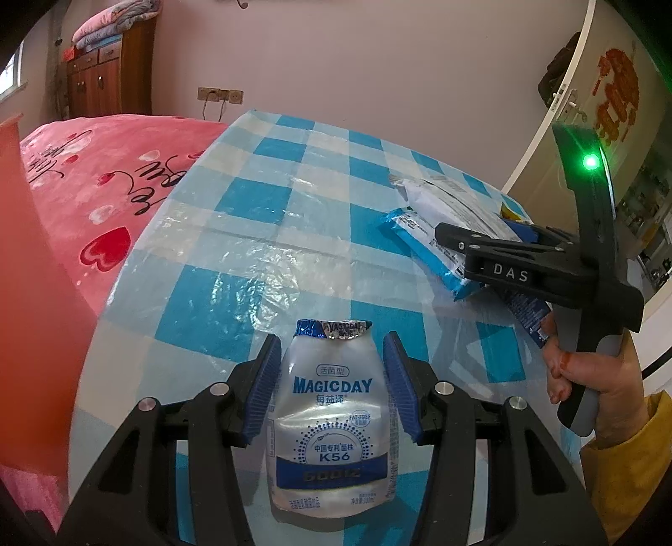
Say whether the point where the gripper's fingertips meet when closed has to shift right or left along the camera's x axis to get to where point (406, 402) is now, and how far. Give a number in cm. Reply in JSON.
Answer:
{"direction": "right", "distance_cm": 2.5}

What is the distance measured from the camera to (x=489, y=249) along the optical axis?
0.443 ft

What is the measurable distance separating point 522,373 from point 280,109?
5.139ft

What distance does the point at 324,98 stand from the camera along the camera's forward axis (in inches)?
45.74

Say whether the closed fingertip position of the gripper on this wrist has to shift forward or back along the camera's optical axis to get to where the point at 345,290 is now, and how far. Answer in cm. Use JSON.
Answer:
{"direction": "forward", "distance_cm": 4.4}

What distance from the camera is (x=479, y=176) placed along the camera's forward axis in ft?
4.229

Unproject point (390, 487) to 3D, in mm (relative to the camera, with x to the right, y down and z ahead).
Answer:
(22, 81, 72)

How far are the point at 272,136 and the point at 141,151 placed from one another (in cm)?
36.4

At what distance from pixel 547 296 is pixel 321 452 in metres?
0.138

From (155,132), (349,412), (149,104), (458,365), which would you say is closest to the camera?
(349,412)

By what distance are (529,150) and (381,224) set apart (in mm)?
1092

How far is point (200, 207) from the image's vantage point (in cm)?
18.3

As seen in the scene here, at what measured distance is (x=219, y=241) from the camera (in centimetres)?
17.0

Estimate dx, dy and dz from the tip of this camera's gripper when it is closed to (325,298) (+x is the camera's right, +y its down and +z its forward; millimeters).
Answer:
(-4, -19, 36)

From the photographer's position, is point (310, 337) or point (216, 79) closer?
point (310, 337)

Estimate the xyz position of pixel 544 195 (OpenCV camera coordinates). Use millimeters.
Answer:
(1059, -394, 912)

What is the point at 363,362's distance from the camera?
0.104 metres

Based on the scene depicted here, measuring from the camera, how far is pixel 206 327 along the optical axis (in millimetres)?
130

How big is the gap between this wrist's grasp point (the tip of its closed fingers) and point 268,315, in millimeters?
42

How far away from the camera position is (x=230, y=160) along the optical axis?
9.23 inches

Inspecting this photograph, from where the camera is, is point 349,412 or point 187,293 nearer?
point 349,412

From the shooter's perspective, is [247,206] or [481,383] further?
[247,206]

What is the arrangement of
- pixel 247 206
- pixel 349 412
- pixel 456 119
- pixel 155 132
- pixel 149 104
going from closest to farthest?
pixel 349 412 < pixel 247 206 < pixel 155 132 < pixel 456 119 < pixel 149 104

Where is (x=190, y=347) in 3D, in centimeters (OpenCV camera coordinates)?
(-7.6, 3.9, 12.0)

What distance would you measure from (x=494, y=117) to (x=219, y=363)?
1.565 m

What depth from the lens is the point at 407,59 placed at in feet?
2.959

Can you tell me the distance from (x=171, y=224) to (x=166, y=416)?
149 mm
